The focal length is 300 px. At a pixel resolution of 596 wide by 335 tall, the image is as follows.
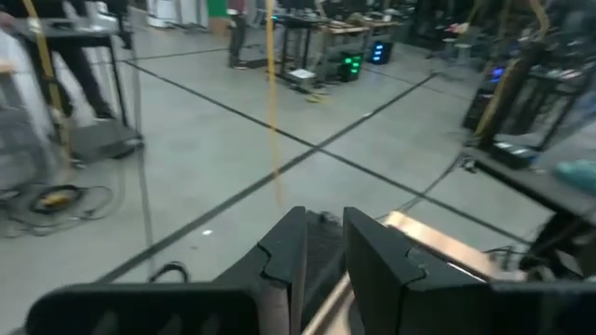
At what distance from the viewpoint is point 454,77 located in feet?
19.421

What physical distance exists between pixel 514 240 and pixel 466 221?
0.354 metres

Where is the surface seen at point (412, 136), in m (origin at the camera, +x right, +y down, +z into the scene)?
(1.367, -0.414, 3.677)

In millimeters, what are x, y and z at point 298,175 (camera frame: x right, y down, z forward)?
(-15, 46, 2659)

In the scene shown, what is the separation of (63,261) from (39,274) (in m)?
0.108

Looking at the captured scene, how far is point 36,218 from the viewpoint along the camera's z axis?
1862mm

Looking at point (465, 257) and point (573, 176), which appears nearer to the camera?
point (465, 257)

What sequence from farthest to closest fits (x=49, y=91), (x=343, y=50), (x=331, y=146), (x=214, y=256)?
(x=343, y=50) > (x=331, y=146) > (x=49, y=91) > (x=214, y=256)

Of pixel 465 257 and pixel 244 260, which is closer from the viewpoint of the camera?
pixel 244 260

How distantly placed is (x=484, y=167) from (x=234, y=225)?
1511 mm

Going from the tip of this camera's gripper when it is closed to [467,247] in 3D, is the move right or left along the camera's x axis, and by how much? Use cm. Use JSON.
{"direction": "right", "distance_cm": 48.7}

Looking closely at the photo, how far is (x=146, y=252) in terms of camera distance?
176.2 centimetres

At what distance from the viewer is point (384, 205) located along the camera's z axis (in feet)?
8.073

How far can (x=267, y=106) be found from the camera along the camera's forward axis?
12.528ft

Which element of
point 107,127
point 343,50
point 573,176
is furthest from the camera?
point 343,50

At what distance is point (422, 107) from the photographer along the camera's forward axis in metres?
4.641

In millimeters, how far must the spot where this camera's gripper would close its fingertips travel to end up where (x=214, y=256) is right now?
1841

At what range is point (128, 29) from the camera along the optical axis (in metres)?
2.090

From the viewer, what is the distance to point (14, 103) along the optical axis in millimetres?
1869

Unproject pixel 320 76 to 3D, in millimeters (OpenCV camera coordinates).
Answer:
(329, -1495, 4815)

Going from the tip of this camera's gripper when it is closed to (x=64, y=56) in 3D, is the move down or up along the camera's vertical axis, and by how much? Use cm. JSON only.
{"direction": "up", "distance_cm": 90.9}

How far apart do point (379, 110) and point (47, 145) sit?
12.180ft

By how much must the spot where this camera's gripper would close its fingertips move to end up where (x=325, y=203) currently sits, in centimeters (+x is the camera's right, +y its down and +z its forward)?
(18.9, 24.2, 227.3)

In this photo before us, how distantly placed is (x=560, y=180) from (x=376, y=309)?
1.289 m

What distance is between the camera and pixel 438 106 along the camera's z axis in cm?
479.1

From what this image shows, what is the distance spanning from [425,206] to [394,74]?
3929 millimetres
